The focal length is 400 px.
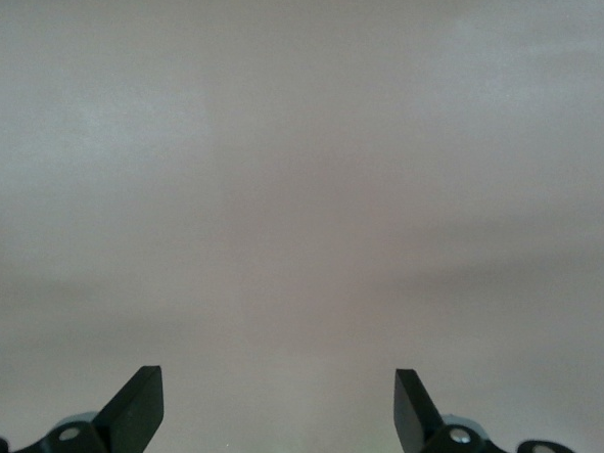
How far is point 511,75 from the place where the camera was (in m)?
0.548

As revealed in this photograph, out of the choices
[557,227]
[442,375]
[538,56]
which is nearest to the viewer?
[538,56]

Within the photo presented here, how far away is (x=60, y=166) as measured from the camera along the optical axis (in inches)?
22.73

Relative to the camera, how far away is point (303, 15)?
0.539 meters

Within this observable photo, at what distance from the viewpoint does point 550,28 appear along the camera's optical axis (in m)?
0.537

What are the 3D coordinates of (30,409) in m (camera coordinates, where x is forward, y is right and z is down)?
(0.645, -0.446, 0.300)

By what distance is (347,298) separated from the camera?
0.606m

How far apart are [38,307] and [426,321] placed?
0.605m

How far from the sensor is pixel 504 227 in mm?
584

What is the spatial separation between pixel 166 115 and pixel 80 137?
0.129m

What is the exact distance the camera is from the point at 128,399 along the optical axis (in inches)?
4.89

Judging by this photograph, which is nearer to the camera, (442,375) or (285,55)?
(285,55)

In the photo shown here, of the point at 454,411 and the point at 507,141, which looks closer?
the point at 507,141

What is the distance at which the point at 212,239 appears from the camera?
1.946ft

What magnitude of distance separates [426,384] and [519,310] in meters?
0.189

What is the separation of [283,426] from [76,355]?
35.3 cm

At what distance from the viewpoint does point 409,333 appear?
24.20 inches

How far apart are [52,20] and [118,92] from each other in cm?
12.3

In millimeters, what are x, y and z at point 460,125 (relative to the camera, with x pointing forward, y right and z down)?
(560, 226, -144)

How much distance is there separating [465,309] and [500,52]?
0.376m

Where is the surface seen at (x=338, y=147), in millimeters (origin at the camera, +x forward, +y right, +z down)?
(568, 53, -112)

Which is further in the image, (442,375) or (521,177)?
(442,375)

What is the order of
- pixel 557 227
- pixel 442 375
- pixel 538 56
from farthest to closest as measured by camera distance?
1. pixel 442 375
2. pixel 557 227
3. pixel 538 56
